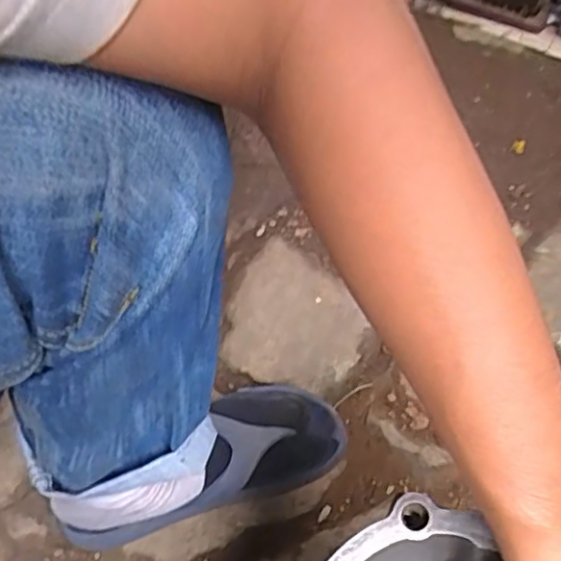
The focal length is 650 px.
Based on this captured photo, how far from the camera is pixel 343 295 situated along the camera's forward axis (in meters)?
0.67

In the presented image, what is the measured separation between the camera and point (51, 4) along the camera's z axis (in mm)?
165

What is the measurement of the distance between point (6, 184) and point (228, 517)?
442 millimetres

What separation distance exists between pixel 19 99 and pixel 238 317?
492 millimetres

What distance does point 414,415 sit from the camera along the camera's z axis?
607 mm

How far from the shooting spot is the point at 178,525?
22.10 inches

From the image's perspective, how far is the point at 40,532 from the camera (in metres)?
0.58

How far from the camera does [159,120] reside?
0.21m

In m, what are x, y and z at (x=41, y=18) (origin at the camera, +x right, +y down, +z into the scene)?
(-0.051, -0.054, 0.166)

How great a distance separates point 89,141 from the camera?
0.20m

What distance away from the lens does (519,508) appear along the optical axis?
0.22 meters

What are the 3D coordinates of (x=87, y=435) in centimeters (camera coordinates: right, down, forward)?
(-10.2, 8.6, 35.5)

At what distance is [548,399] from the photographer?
8.65 inches

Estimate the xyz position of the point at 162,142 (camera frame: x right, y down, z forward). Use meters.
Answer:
(-0.033, -0.038, 0.213)

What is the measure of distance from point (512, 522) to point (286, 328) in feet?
1.46

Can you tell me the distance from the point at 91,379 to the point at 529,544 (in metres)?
0.19

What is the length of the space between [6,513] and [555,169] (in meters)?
0.68
